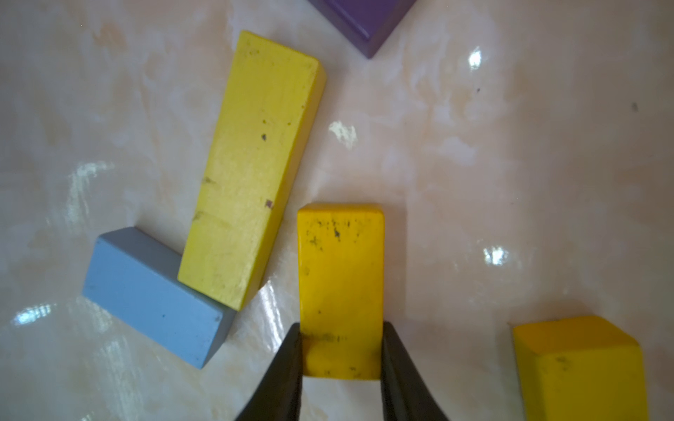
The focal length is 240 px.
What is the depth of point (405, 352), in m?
0.08
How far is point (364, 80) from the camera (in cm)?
8.9
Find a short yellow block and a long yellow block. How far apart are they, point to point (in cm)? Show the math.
Short yellow block: pixel (340, 231), depth ≈ 8.1 cm
Long yellow block: pixel (277, 78), depth ≈ 8.1 cm
Gap across the image ≈ 5.4 cm
Depth gap = 8.1 − 8.1 = 0.0 cm
Distance = √(gap across the image² + depth gap²) = √(5.4² + 0.0²) = 5.4 cm
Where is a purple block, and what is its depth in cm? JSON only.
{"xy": [366, 19], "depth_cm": 7.3}
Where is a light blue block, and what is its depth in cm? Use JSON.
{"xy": [132, 284], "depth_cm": 10.0}
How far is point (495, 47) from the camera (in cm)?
8.2
